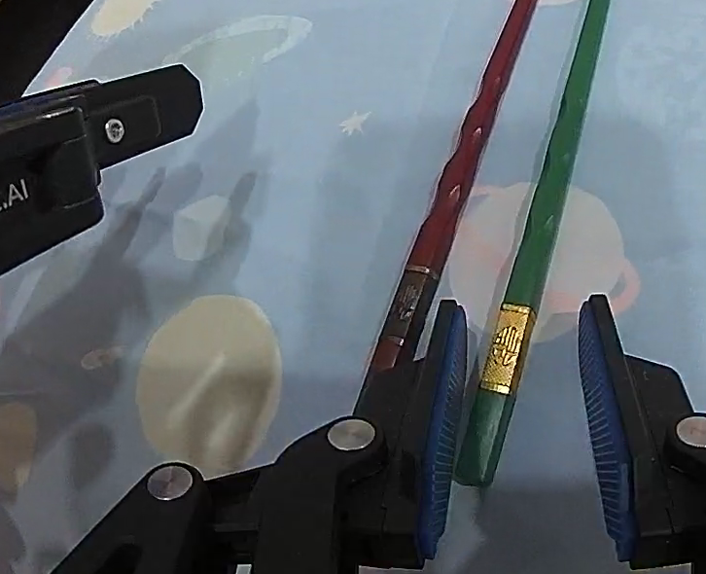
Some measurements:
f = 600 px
Prompt: Along the camera's optical axis, how much farther is the spot at (443, 20) than the spot at (642, 9)?
Response: approximately 34 millimeters

Prompt: How far into the scene is the spot at (223, 62), counting from the camera?
Response: approximately 228 millimeters

Prompt: From where this photo was taken, how far away is the spot at (594, 260)?
Response: approximately 130 millimeters

Prompt: The spot at (476, 42) or the spot at (415, 297), which one's closer?
Response: the spot at (415, 297)

